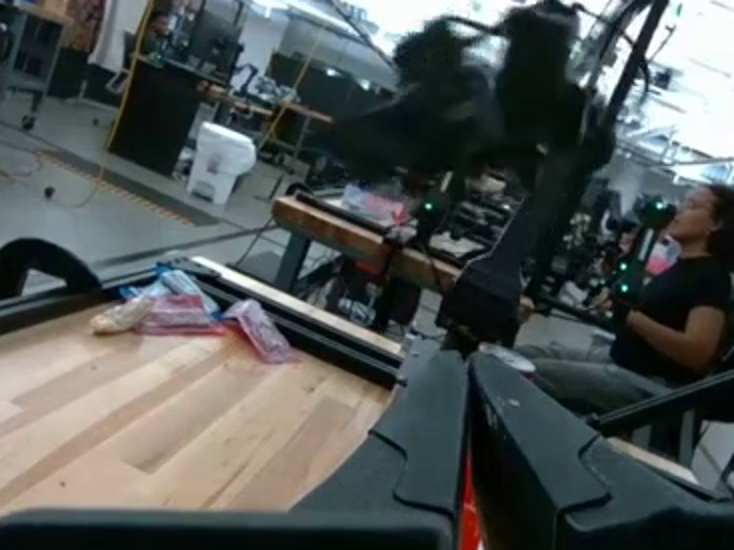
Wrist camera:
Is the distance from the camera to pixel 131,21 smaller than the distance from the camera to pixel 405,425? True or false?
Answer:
false
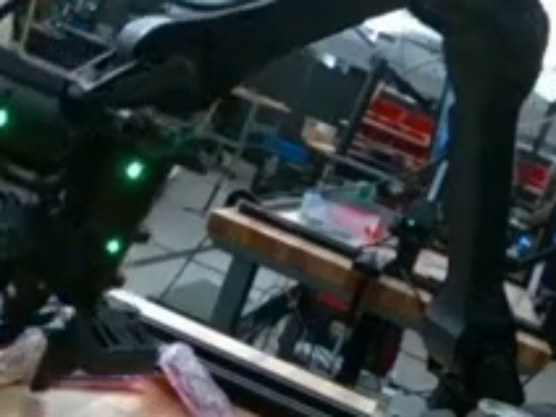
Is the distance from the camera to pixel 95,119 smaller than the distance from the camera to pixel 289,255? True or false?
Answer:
true
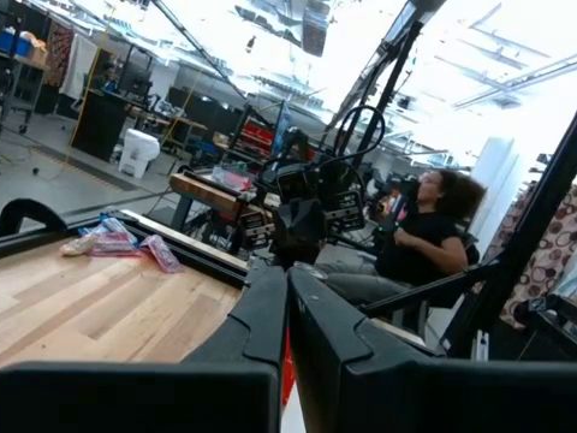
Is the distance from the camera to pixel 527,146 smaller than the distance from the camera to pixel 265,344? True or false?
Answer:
false
